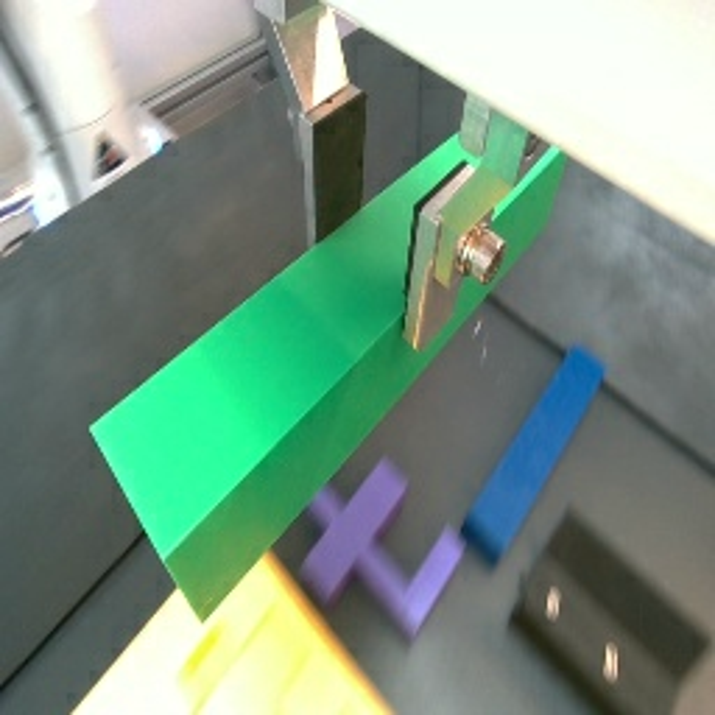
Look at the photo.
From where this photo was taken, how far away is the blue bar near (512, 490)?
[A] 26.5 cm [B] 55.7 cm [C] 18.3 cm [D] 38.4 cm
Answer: [D]
